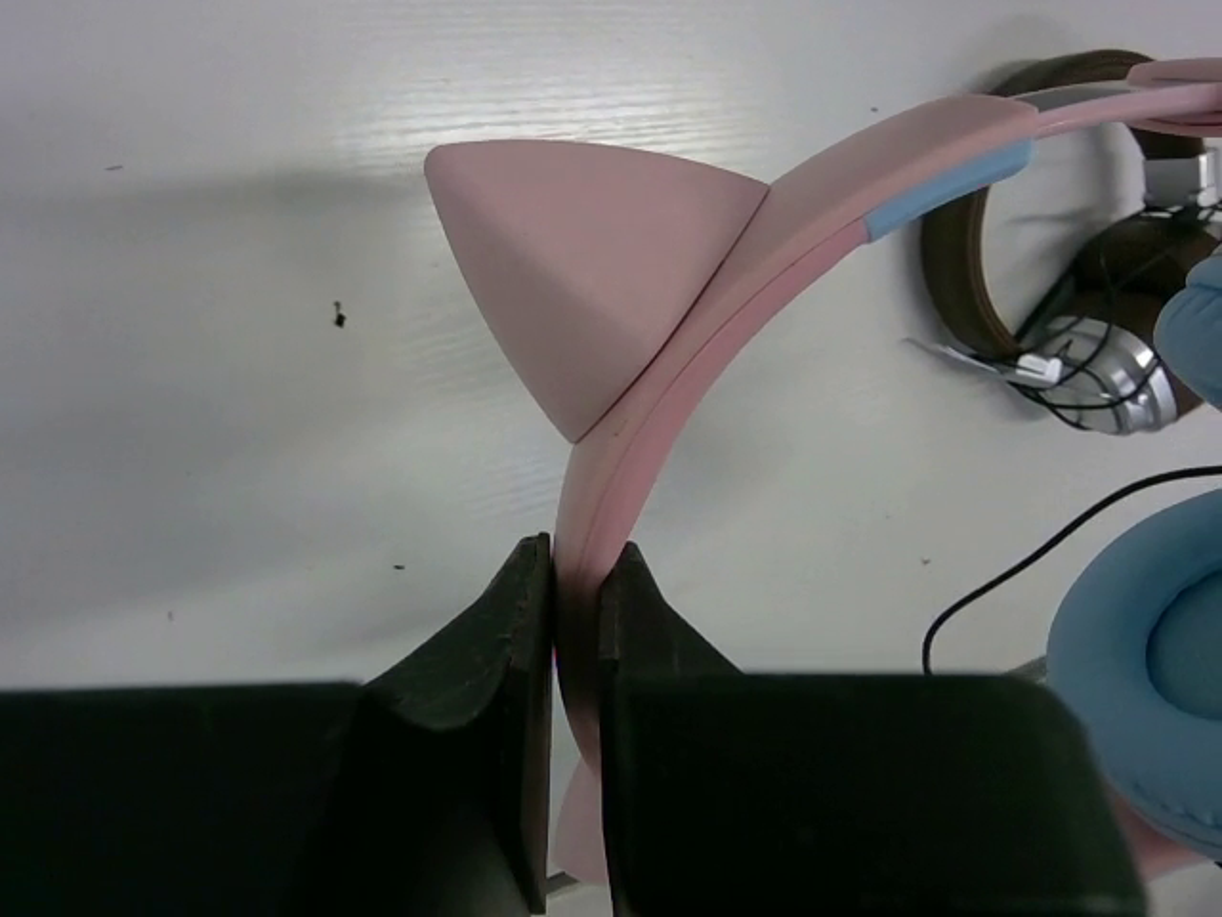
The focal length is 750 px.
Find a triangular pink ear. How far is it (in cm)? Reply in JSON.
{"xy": [587, 247], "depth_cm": 10.6}
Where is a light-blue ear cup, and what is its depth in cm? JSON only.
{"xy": [1135, 640], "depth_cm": 16.8}
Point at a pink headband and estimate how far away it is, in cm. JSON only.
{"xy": [625, 268], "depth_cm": 10.5}
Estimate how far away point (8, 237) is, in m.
0.22
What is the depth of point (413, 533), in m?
0.30
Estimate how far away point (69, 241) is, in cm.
22.5
